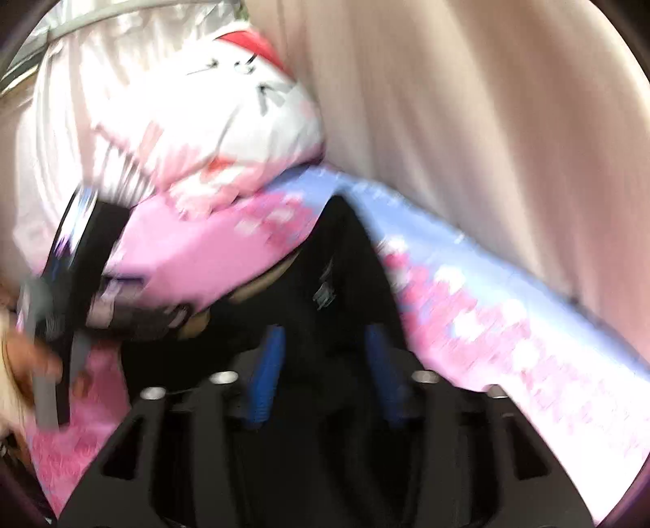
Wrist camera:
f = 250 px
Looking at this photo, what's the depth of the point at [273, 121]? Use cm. 38.7 centimeters
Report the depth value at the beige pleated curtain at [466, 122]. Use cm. 22.9 centimeters
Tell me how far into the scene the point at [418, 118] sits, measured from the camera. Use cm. 28.8 centimeters
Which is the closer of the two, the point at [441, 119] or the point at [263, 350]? the point at [263, 350]
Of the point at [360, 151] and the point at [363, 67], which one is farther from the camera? the point at [360, 151]
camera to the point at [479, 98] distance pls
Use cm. 19.5 centimeters
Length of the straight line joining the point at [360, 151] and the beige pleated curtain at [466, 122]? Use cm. 21.3 centimeters
